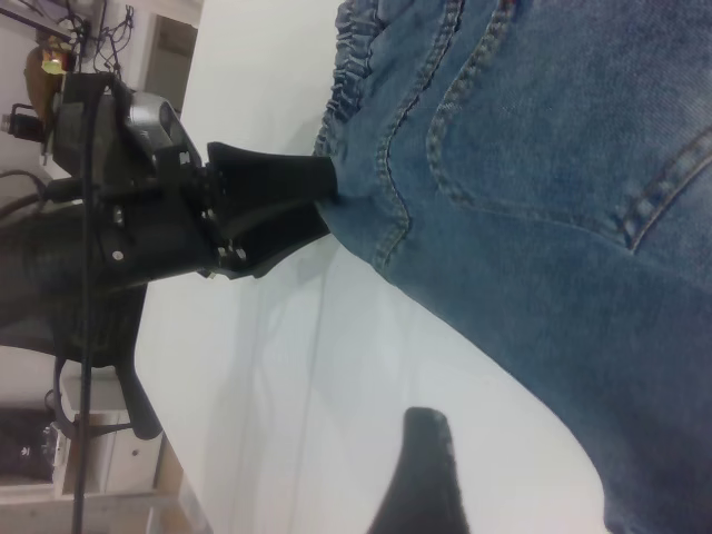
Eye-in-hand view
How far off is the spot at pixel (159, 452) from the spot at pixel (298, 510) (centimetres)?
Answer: About 161 centimetres.
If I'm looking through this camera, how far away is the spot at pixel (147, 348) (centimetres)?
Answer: About 80 centimetres.
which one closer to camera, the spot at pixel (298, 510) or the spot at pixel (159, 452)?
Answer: The spot at pixel (298, 510).
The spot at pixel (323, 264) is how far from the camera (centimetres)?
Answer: About 47 centimetres.
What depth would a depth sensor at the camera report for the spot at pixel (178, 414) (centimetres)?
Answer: About 69 centimetres.
